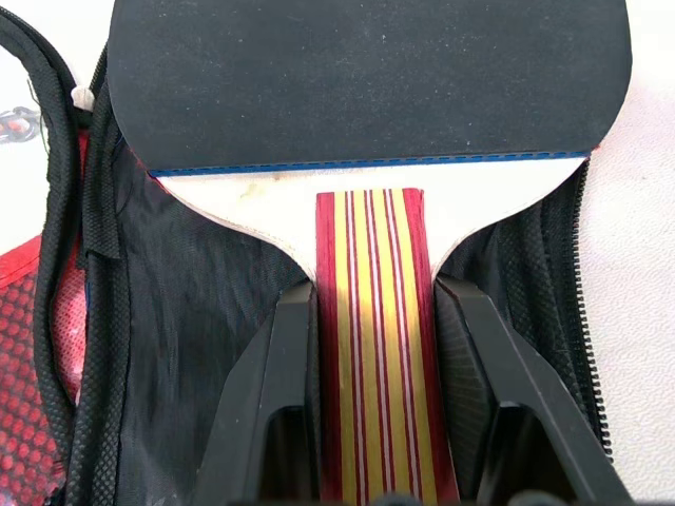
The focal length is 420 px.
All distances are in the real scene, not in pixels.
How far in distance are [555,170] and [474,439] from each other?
72 millimetres

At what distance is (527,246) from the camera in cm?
12.3

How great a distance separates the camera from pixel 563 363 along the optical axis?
0.362ft

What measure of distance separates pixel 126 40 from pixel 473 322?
117mm

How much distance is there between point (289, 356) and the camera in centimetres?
6.5

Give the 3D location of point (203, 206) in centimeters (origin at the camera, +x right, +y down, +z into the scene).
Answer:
(-3.2, -1.2, 10.4)

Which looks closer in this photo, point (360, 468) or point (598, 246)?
point (360, 468)

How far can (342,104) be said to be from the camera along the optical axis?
0.362 feet

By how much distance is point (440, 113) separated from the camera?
109 mm

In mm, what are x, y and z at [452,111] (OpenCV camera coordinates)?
(32, -37, 109)

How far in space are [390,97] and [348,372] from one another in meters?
0.07

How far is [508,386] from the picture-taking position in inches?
2.37

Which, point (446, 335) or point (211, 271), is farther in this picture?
point (211, 271)

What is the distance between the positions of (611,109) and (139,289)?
0.14 meters

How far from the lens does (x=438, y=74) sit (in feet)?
0.36

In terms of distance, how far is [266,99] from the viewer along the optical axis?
11.1cm

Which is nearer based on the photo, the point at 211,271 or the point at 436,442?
the point at 436,442

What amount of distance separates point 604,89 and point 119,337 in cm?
14.8

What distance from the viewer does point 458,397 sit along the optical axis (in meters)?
0.07

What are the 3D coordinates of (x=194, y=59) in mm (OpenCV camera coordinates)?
(-38, -53, 114)
